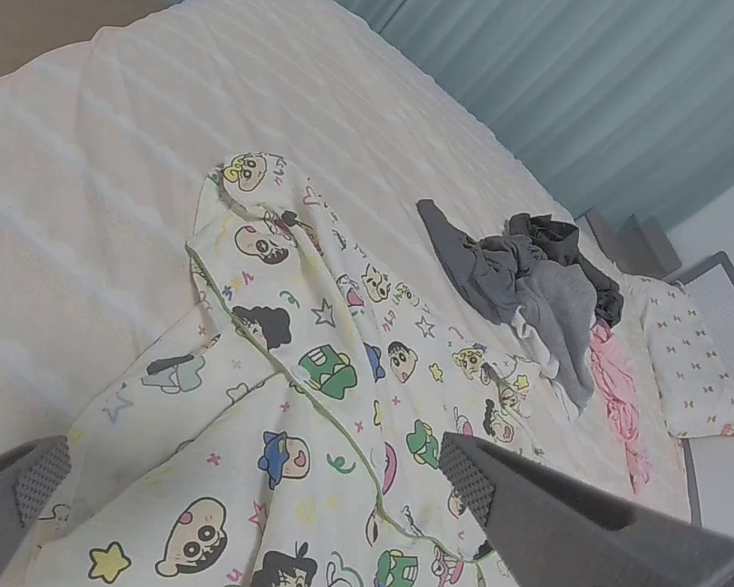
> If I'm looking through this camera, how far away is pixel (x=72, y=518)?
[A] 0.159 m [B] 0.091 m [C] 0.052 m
[A]
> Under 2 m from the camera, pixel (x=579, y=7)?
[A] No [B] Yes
[B]
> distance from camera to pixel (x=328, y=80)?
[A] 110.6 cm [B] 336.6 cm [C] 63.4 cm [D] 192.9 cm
[C]
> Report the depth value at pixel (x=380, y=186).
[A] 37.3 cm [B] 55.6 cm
[B]
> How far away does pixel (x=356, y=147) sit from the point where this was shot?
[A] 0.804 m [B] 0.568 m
[B]
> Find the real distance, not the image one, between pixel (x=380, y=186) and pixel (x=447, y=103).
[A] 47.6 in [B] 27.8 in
[B]
